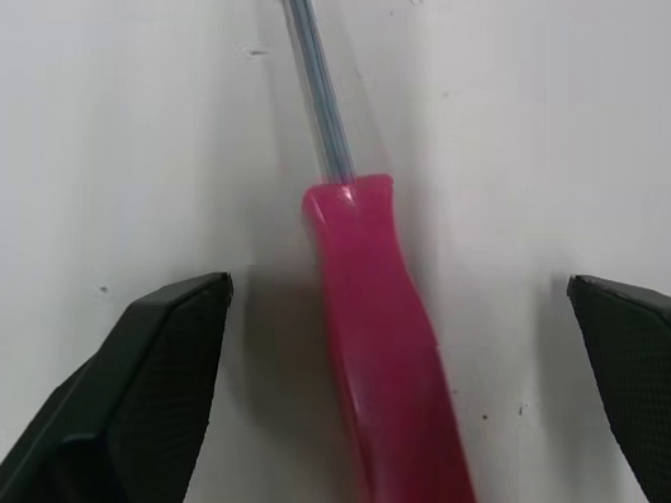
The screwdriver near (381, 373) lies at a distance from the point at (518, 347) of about 3 cm.
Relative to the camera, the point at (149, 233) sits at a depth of 10 cm.
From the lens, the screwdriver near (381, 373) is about 8 cm away.
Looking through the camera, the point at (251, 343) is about 10 cm away.
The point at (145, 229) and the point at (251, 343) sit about 3 cm from each other.
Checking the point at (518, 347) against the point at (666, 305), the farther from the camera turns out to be the point at (518, 347).
